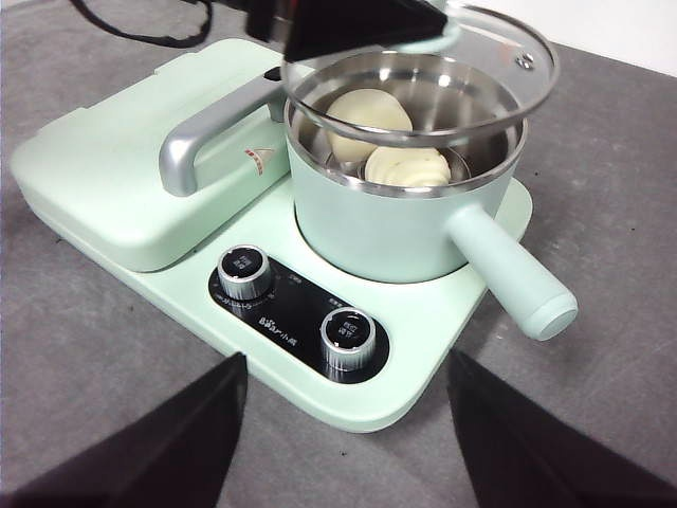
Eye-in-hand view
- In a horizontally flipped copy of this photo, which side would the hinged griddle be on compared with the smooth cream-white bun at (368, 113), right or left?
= right
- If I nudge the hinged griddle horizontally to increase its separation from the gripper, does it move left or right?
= left
